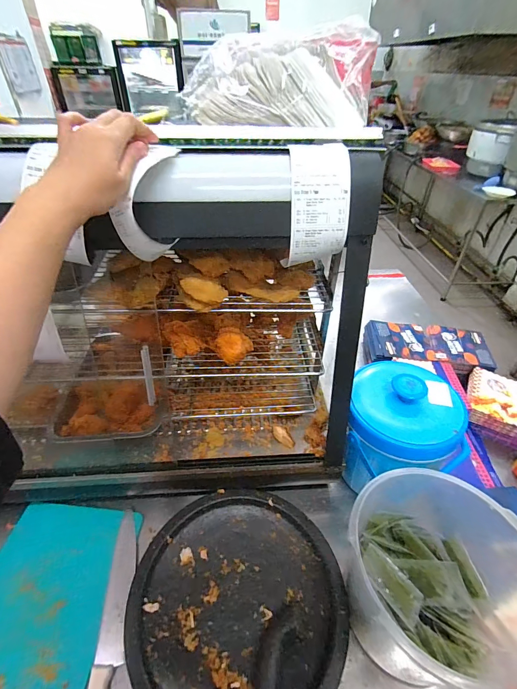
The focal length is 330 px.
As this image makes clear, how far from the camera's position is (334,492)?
74.5 cm

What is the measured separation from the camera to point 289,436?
69.8cm

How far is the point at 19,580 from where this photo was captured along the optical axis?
0.56 metres

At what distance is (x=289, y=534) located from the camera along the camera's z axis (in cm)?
63.3

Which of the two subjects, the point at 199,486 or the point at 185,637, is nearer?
the point at 185,637

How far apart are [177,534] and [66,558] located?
8.28 inches

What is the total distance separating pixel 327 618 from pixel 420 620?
139 mm

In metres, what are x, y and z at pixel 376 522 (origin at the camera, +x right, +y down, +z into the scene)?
(0.210, 0.317, 0.591)

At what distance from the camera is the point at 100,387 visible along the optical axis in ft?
2.36

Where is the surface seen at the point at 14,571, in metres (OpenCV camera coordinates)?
(-0.414, 0.385, 0.562)

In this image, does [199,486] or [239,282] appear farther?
[199,486]

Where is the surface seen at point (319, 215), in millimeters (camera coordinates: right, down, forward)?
(83, -176, 452)

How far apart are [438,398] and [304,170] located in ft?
1.56

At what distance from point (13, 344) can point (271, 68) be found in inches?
19.55

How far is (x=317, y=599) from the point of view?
1.815 feet

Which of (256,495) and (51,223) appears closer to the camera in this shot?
(51,223)

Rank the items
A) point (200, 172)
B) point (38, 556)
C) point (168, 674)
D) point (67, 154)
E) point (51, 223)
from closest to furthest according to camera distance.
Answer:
point (51, 223) < point (67, 154) < point (200, 172) < point (168, 674) < point (38, 556)

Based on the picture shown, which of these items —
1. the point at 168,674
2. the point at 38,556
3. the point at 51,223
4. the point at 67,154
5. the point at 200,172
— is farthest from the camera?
the point at 38,556

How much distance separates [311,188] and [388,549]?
0.60 metres

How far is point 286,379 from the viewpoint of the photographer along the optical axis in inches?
32.42

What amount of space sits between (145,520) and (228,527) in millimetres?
185

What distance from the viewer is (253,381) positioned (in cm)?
83.5

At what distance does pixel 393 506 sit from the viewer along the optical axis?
599 mm
